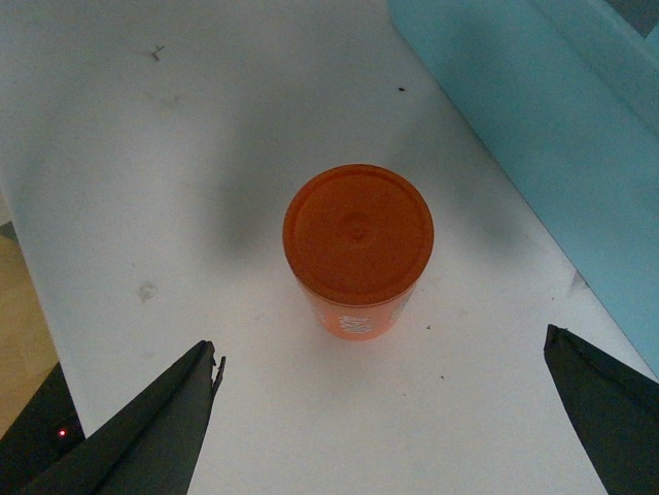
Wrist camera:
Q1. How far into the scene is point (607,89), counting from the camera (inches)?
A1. Roughly 5.0 in from the viewpoint.

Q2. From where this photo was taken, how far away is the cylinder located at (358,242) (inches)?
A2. Estimated at 4.7 in.

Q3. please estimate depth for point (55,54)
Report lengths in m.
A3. About 0.254 m from the camera.

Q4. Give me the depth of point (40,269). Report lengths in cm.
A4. Around 20.7 cm.

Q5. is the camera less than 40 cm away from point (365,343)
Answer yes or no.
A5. Yes

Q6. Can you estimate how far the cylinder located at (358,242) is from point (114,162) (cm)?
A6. ~17.2 cm

